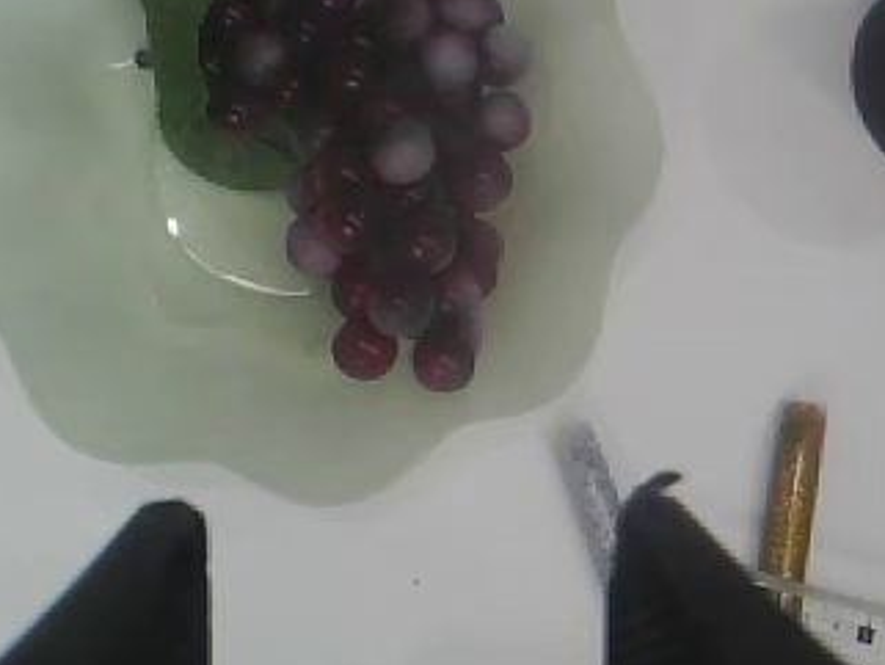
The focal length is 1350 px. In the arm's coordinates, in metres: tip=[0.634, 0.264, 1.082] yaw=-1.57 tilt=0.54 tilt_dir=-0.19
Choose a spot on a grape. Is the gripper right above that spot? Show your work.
Grape: pixel (365, 354)
Where the gripper would land: (288, 506)
Offset right in the image ≈ 0.020 m
Offset up in the image ≈ 0.041 m
Image right, in the arm's axes = (cos(yaw), sin(yaw)) = (cos(-1.57), sin(-1.57)) = (0.001, -1.000)
Image up, in the arm's axes = (-sin(yaw), cos(yaw)) = (1.000, 0.001)
Move = offset right · image right + offset up · image up = 0.020 · (0.001, -1.000) + 0.041 · (1.000, 0.001) = (0.041, -0.020) m
Goal = tip + move = (0.634, 0.264) + (0.041, -0.020) = (0.675, 0.244) m
Distance to move = √(0.041² + (-0.020)²) = 0.046 m
Lined up (within 0.02 m)? 0.046 ≥ 0.02, so no
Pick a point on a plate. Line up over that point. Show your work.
Plate: pixel (144, 304)
Where the gripper would land: (288, 506)
Offset right in the image ≈ -0.044 m
Offset up in the image ≈ 0.060 m
Image right, in the arm's axes = (cos(yaw), sin(yaw)) = (cos(-1.57), sin(-1.57)) = (0.001, -1.000)
Image up, in the arm's axes = (-sin(yaw), cos(yaw)) = (1.000, 0.001)
Move = offset right · image right + offset up · image up = -0.044 · (0.001, -1.000) + 0.060 · (1.000, 0.001) = (0.060, 0.044) m
Goal = tip + move = (0.634, 0.264) + (0.060, 0.044) = (0.694, 0.308) m
Distance to move = √(0.060² + 0.044²) = 0.074 m
Already lined up (within 0.02 m)? 0.074 ≥ 0.02, so no
